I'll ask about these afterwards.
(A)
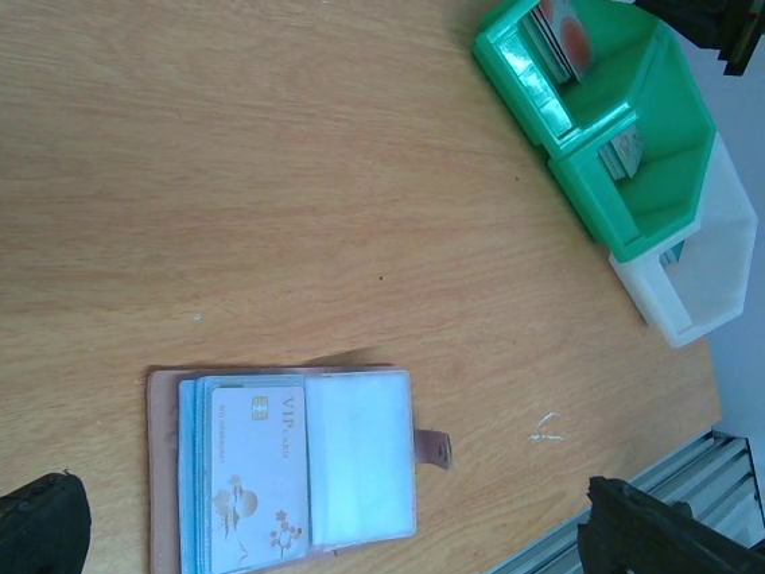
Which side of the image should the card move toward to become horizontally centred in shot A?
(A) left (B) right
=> B
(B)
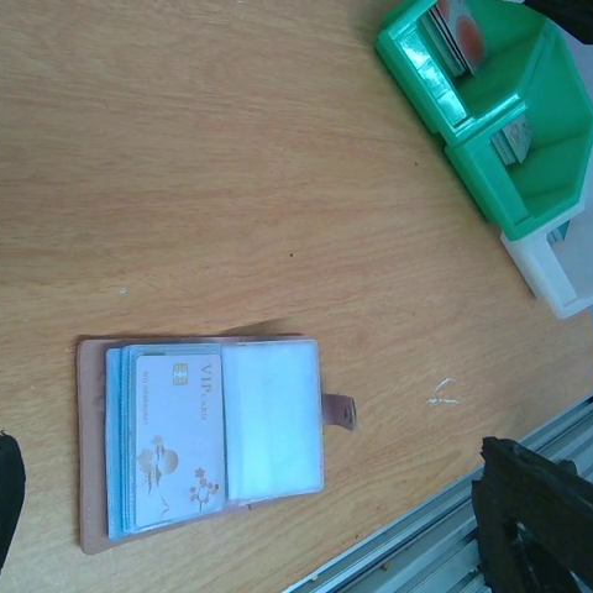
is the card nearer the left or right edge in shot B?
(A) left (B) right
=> A
